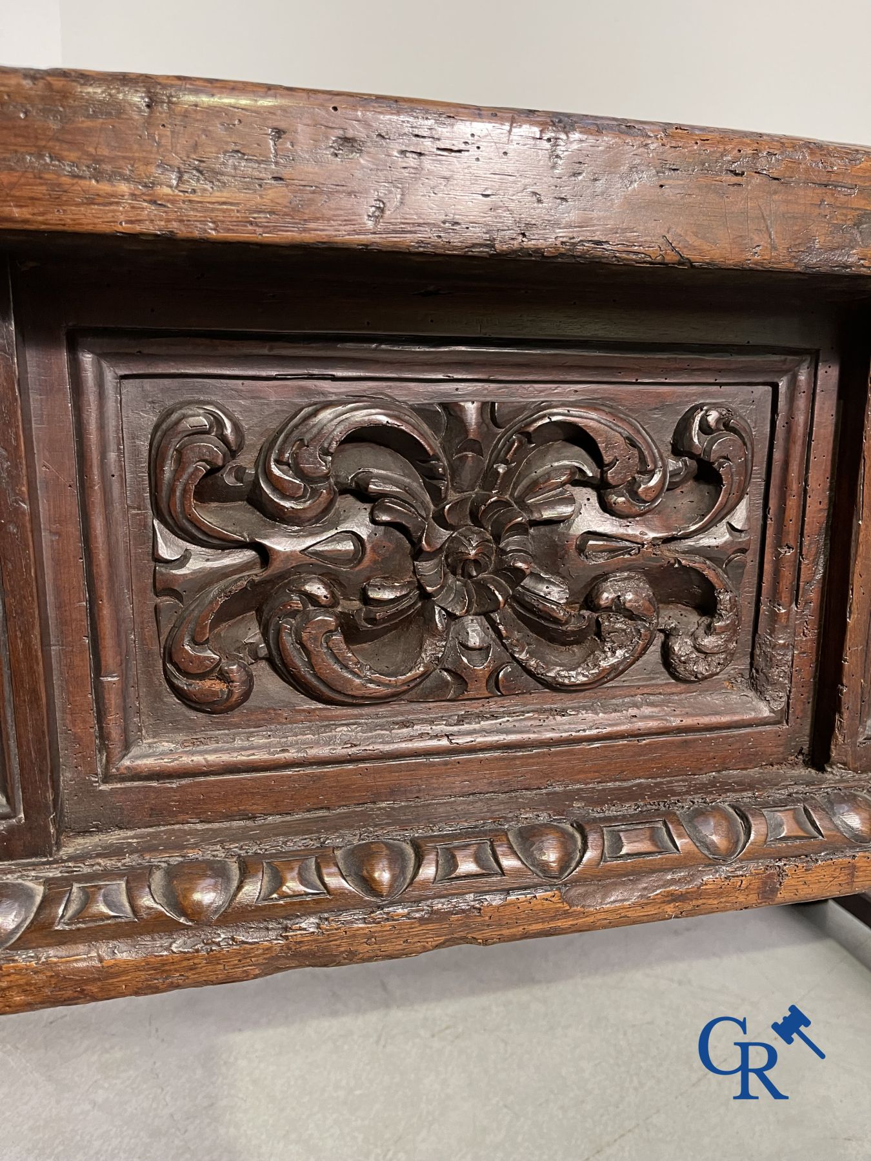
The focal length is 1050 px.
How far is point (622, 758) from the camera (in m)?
0.603
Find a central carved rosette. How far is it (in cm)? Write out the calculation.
Location: (448, 556)
Edge pixels: (160, 556), (741, 542)
Apparent span = √((741 - 160)² + (556 - 542)²) = 581 px
Actual span ≈ 31.1 cm
Depth = focal length · actual span / apparent span = 1050 · 31.1 / 581 = 56.2 cm
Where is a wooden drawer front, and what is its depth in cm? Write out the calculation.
Location: (418, 569)
Edge pixels: (52, 598), (813, 545)
Apparent span = √((813 - 52)² + (598 - 545)²) = 763 px
Actual span ≈ 40.8 cm
Depth = focal length · actual span / apparent span = 1050 · 40.8 / 763 = 56.1 cm
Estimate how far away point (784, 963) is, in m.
0.719
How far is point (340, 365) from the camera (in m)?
0.531
